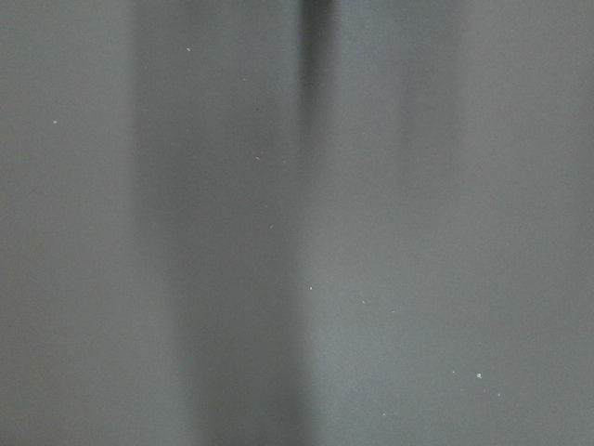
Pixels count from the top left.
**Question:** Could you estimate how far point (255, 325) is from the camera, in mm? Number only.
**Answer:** 318

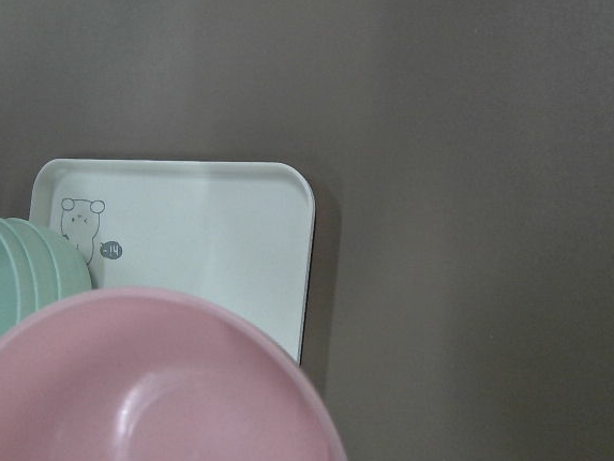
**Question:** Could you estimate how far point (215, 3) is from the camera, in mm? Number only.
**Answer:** 407

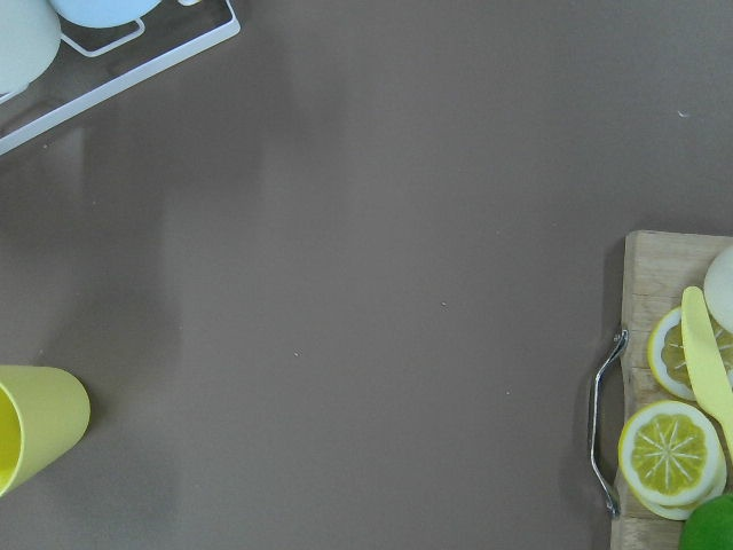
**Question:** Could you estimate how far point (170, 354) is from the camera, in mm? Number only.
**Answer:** 347

